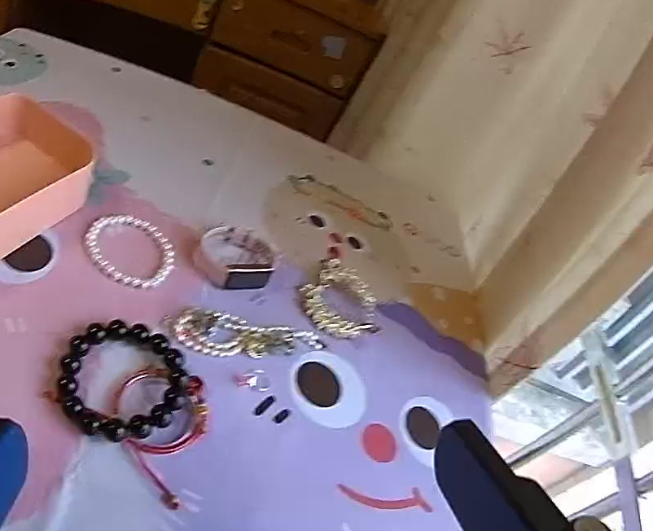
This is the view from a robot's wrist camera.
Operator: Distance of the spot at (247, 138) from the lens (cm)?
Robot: 56.9
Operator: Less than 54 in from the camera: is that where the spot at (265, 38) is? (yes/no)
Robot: yes
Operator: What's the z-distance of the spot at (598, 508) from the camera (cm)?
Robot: 42.4
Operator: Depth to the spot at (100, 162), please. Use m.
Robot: 0.427
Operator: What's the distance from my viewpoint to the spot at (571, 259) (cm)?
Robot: 41.7
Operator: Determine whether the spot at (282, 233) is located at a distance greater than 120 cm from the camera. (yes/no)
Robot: no
